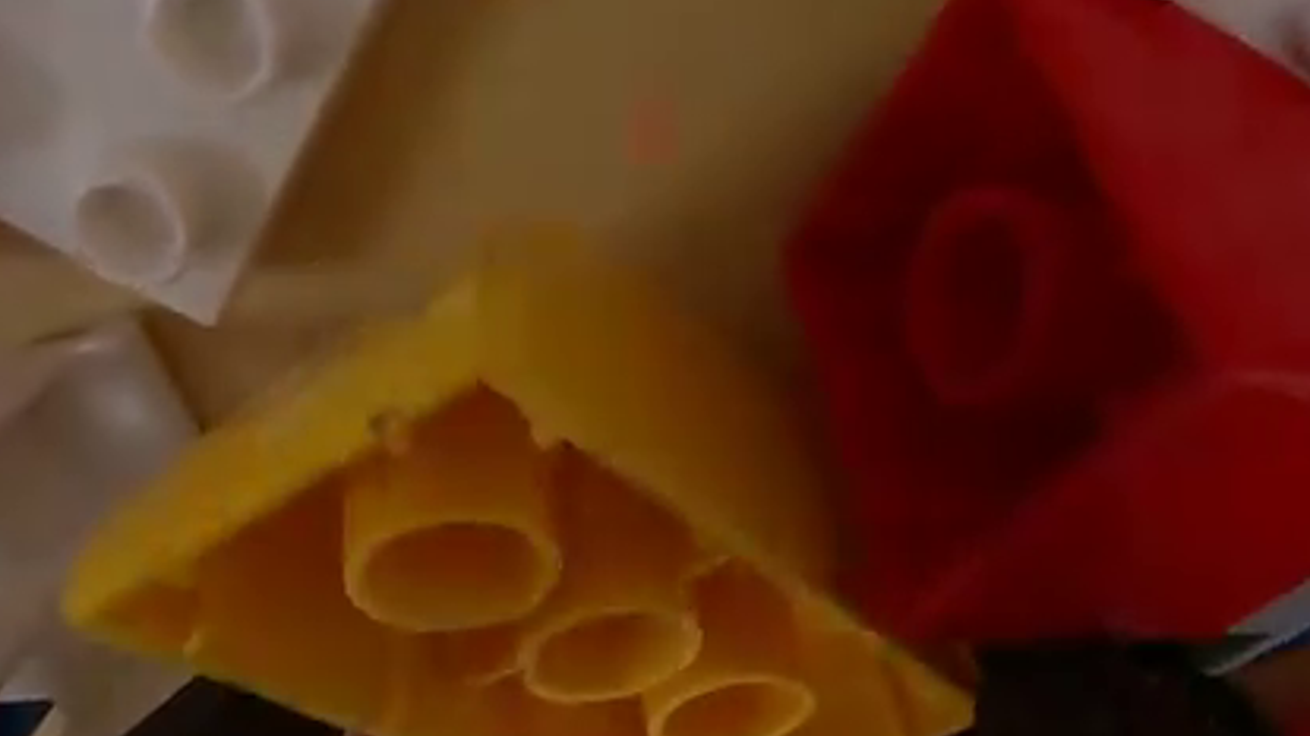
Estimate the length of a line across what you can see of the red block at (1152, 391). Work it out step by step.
Actual size ~ 4.2 cm
Edges: (916, 59), (1289, 585)
Size in pixels = sqrt((1289 - 916)**2 + (585 - 59)**2) = 645 px
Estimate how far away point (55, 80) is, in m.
0.089
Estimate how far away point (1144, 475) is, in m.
0.067
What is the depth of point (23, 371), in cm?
10.4
